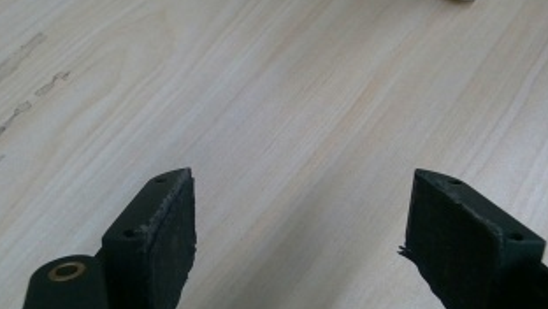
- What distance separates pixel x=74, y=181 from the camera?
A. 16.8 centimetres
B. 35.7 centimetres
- A. 16.8 centimetres
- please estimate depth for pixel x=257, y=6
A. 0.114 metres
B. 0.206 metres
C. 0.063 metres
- B. 0.206 metres
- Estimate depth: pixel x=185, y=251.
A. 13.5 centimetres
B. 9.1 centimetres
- B. 9.1 centimetres
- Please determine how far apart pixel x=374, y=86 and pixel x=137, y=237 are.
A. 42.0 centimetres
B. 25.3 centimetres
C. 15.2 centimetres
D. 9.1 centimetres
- C. 15.2 centimetres
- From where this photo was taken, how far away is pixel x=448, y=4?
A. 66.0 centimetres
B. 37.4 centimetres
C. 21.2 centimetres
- C. 21.2 centimetres
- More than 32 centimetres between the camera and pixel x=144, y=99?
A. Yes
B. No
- B. No
